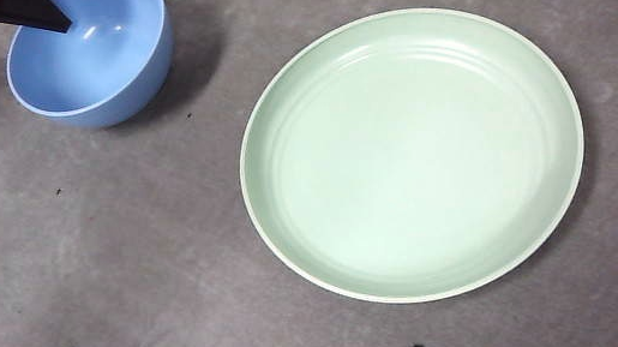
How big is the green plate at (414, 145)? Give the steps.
True span: about 19.8 cm
Opposite edges: (241, 156), (582, 156)
Span in the image = 582 - 241 = 341 px
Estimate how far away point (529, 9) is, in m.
0.364
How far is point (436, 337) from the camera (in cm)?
31.0
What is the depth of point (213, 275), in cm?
36.7
